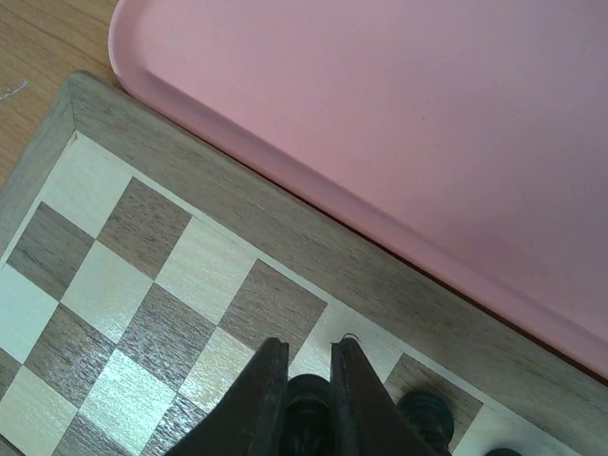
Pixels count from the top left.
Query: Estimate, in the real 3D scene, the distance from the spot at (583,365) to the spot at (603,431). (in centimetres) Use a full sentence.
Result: The Euclidean distance from the spot at (583,365) to the spot at (603,431) measures 2.0 centimetres.
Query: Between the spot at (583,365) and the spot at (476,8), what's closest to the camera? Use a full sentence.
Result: In this photo, of the spot at (583,365) and the spot at (476,8), the one closer to the camera is the spot at (583,365).
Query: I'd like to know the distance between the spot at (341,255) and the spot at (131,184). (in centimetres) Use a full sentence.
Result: The straight-line distance between the spot at (341,255) and the spot at (131,184) is 8.8 centimetres.
